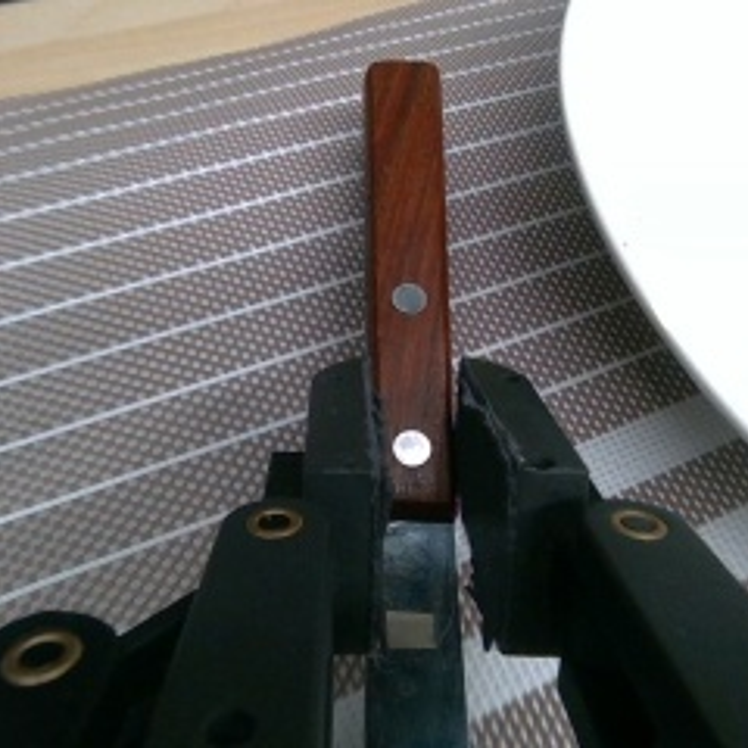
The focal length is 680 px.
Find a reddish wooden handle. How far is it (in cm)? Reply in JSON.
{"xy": [403, 88], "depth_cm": 12.0}
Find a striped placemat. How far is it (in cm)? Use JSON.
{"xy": [95, 241], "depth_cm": 14.0}
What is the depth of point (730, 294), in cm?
10.9
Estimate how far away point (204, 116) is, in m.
0.16
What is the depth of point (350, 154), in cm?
15.7
